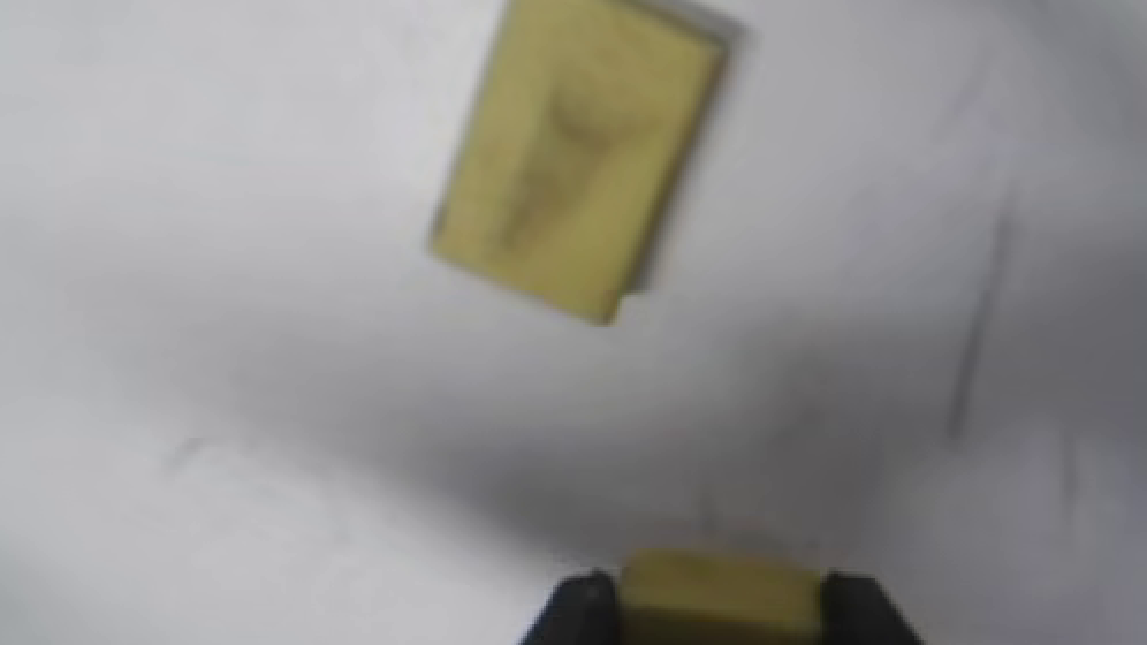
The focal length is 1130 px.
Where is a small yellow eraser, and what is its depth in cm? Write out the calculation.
Position in the image: (602, 77)
Edge pixels: (477, 102), (674, 181)
Apparent span = √((674 − 477)² + (181 − 102)²) = 212 px
Real span ≈ 1.9 cm
Distance = focal length × real span / apparent span = 1130 × 1.9 / 212 = 10.1 cm
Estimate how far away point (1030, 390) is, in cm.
12.5
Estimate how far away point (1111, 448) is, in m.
0.127
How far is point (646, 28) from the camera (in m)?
0.101
